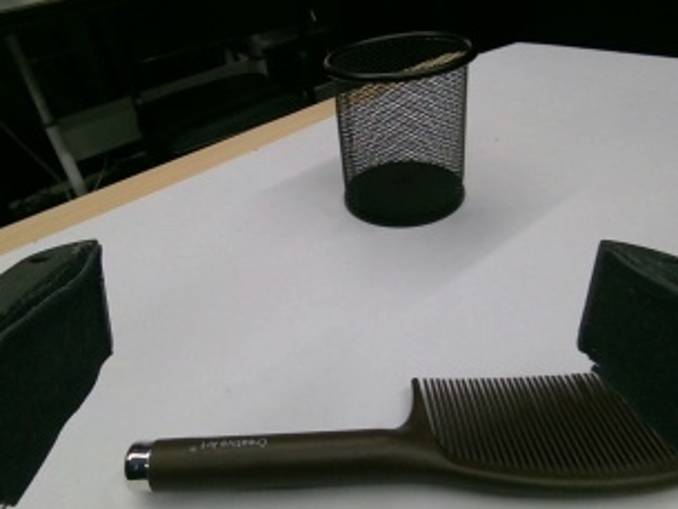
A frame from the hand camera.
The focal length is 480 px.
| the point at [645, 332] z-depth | 79 mm |
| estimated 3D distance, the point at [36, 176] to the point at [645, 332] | 1892 mm |
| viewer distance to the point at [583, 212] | 308 mm |
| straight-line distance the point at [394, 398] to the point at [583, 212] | 185 mm |
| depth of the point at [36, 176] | 1600 mm |
